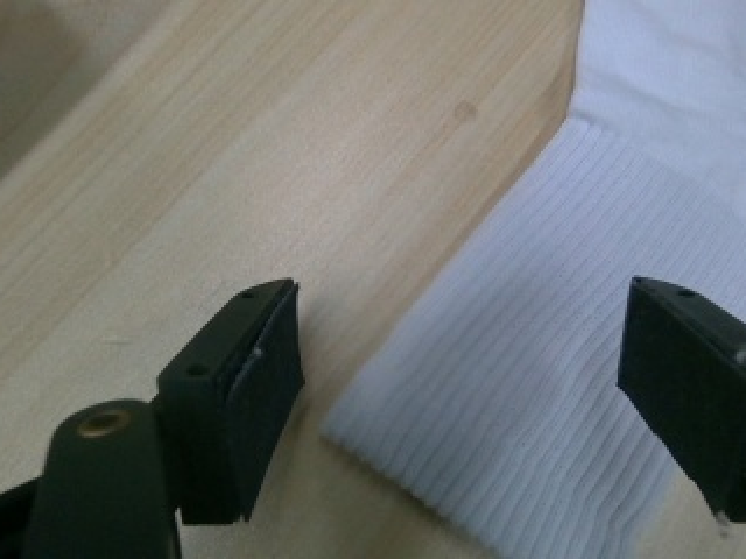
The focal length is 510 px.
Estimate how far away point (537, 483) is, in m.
0.118
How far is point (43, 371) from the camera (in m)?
0.106
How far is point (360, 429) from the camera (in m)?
0.114
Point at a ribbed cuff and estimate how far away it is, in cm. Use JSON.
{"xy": [483, 413], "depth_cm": 11.9}
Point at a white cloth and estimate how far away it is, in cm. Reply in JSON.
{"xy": [705, 178], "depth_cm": 14.2}
